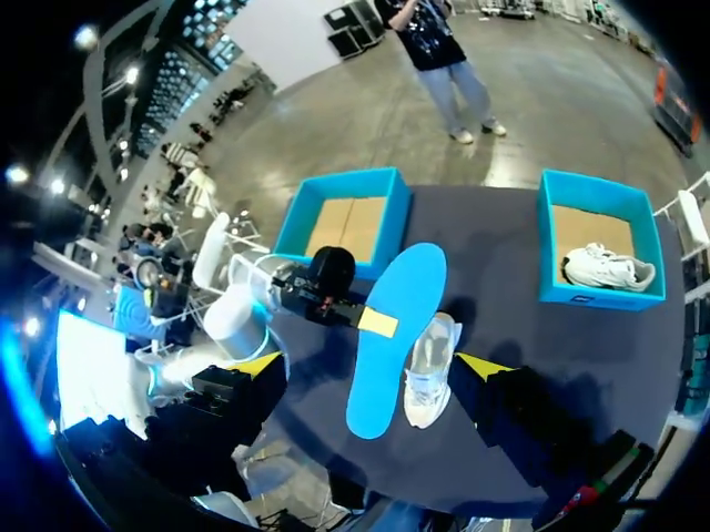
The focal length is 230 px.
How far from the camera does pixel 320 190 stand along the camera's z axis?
0.820 meters

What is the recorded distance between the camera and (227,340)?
13.12 inches

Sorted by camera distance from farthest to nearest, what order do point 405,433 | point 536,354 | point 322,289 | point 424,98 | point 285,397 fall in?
point 424,98, point 285,397, point 405,433, point 536,354, point 322,289

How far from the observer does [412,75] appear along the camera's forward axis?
2.297 meters

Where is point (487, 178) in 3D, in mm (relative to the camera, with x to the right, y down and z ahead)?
(854, -681, 1449)

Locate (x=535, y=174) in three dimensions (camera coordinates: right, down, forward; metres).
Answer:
(1.209, -0.718, 1.285)

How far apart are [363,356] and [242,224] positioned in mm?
2944

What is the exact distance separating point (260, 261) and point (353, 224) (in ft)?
1.485

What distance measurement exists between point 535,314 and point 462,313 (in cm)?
19.6

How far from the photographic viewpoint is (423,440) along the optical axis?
1.573 ft

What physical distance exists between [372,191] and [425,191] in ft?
0.580

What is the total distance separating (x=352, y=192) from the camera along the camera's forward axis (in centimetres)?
78.7

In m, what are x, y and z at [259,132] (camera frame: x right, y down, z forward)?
(-2.279, -2.879, 3.772)

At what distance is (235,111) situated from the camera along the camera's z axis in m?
5.084

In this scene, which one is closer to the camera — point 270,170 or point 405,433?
point 405,433

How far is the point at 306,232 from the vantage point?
0.836 m

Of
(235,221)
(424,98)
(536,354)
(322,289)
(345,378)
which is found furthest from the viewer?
(235,221)

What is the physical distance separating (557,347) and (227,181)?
4.849 metres

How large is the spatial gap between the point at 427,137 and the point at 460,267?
1.724 m

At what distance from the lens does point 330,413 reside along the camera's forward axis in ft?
2.005

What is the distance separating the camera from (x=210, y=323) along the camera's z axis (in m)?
0.334

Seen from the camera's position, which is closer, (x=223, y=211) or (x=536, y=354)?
(x=536, y=354)

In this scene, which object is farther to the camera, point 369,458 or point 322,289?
point 369,458
